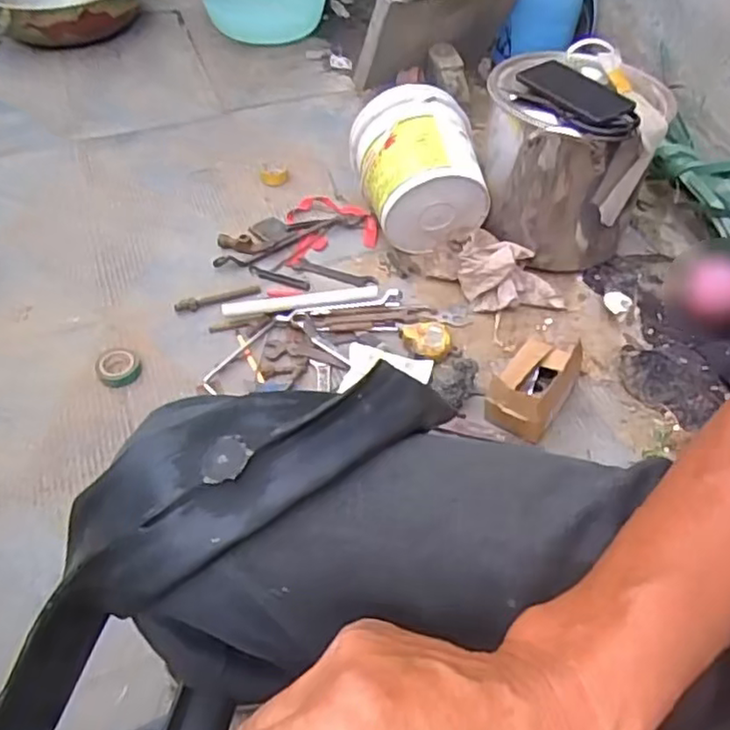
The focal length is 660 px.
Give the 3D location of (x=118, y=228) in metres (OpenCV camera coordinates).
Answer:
(-0.398, -0.222, 1.072)

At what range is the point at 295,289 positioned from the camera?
101.5cm

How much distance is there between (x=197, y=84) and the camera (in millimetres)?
1346

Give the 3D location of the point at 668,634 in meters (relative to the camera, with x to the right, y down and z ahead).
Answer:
(0.105, 0.093, 0.228)

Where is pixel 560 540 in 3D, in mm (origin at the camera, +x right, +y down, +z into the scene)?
(89, 80, 300)

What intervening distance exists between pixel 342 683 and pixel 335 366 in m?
0.745

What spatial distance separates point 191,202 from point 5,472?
21.33 inches

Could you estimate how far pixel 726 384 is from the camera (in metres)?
0.881

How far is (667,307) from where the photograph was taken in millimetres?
982

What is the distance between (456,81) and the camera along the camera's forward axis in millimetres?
1284

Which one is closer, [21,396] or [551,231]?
[21,396]

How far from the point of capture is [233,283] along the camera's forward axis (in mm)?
1012

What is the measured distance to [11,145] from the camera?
119.0 centimetres

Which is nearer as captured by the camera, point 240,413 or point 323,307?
point 240,413

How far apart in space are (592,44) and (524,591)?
98.6 cm

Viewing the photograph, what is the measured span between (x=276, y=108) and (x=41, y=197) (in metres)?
0.483

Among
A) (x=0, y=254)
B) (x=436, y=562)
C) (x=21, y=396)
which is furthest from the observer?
(x=0, y=254)

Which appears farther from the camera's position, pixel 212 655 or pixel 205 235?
pixel 205 235

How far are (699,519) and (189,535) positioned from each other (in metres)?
0.204

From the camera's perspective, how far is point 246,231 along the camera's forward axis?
3.675 ft

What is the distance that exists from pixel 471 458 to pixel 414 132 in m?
0.789

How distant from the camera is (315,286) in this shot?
3.397 feet

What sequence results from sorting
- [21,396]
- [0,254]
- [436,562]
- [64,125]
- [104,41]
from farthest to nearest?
[104,41], [64,125], [0,254], [21,396], [436,562]
